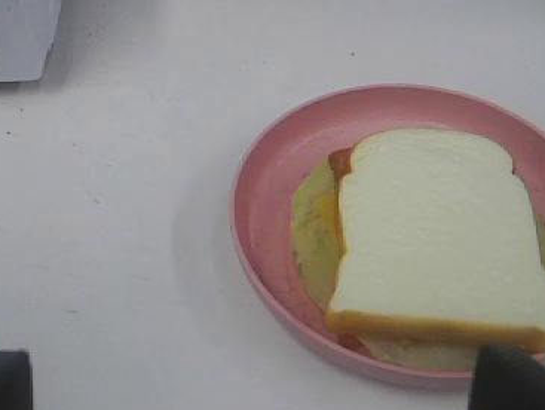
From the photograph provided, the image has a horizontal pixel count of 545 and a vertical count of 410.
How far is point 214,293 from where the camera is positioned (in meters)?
0.419

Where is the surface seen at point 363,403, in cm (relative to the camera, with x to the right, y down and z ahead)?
(4.6, 10.0, 37.7)

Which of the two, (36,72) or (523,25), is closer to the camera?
(36,72)

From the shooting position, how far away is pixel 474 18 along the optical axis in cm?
58.8

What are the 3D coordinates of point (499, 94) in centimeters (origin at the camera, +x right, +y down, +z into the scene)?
(16.0, -7.8, 53.1)

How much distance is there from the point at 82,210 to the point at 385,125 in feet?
0.667

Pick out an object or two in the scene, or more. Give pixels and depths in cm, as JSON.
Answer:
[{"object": "round pink plate", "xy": [266, 201], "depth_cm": 45.2}, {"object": "sandwich", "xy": [441, 238], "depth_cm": 38.2}]

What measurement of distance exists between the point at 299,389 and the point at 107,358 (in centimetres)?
10.3

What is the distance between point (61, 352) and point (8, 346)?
30mm

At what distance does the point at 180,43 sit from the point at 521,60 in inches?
10.01

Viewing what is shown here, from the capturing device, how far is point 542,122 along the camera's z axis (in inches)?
20.19

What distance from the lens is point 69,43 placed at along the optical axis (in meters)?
0.563

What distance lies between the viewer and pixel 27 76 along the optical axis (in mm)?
506

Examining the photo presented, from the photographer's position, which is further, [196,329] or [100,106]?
[100,106]

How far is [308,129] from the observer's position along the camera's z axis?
1.574ft

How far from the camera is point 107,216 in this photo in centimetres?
45.5

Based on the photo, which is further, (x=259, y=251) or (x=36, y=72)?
(x=36, y=72)

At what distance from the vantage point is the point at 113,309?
412 mm
